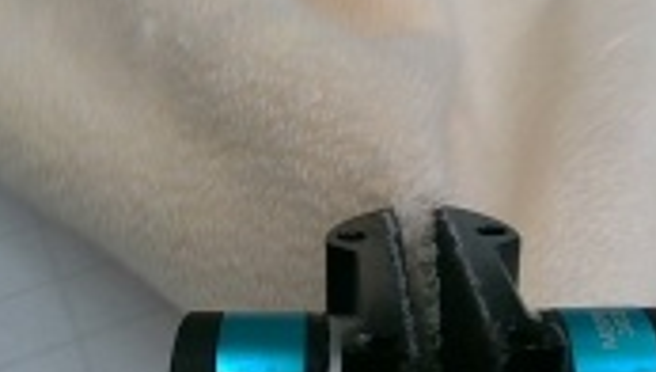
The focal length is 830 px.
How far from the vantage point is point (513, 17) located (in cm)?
28.8

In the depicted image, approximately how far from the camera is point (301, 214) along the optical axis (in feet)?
0.484

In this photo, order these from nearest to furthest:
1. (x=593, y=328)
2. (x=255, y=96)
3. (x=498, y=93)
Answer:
1. (x=593, y=328)
2. (x=255, y=96)
3. (x=498, y=93)

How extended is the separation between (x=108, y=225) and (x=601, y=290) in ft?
0.406

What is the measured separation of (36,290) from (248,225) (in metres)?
0.079

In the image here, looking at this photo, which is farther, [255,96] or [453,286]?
[255,96]

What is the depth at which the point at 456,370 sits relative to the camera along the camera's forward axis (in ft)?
0.300

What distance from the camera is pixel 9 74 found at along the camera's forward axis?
18.3 cm

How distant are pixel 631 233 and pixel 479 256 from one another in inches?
5.70

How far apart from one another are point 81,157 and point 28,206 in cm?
6.3

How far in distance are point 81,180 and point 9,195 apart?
0.067 m

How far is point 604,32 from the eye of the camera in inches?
11.19

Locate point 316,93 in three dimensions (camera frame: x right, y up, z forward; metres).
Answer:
(-0.002, 0.015, 0.139)

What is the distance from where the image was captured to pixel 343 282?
106 millimetres

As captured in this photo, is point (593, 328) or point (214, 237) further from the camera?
point (214, 237)

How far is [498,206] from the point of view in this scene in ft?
0.751

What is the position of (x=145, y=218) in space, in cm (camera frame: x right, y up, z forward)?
(-3.7, -0.7, 17.0)

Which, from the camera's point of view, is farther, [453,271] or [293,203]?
[293,203]

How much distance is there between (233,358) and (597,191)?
175mm

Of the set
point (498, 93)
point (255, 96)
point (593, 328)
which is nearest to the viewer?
point (593, 328)

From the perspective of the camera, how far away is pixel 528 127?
9.91 inches

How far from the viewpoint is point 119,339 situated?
19.8cm

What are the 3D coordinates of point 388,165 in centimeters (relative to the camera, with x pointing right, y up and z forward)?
(1.0, 0.3, 13.3)
